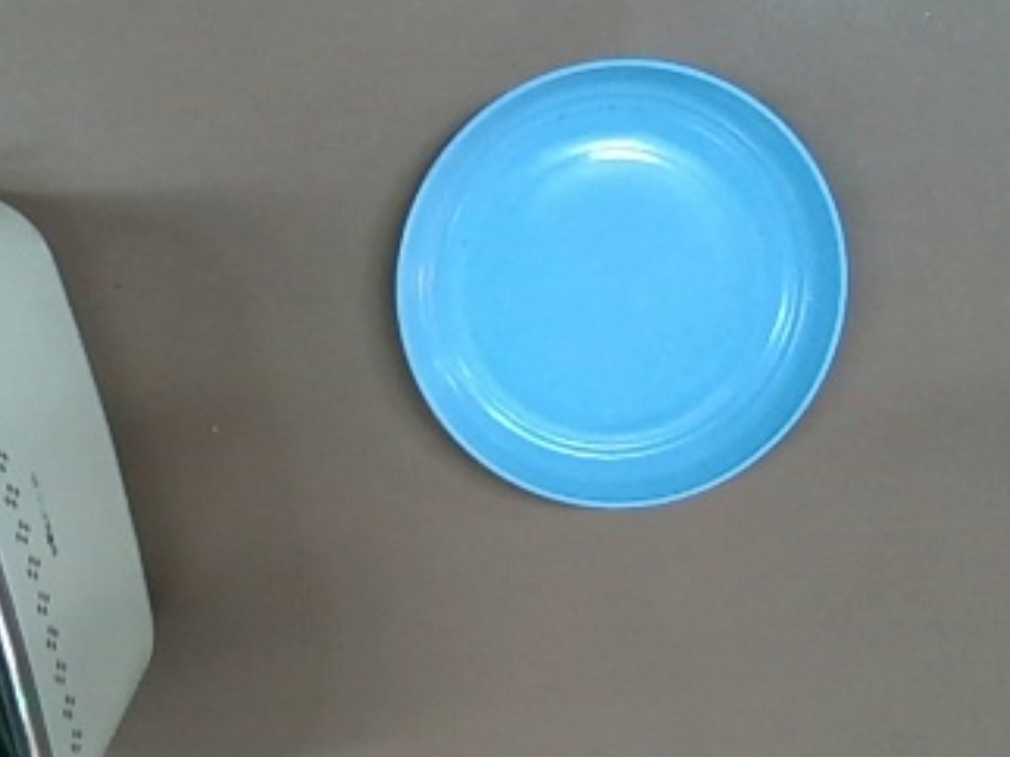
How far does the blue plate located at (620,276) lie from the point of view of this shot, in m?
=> about 0.547 m
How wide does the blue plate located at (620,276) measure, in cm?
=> about 19.9 cm
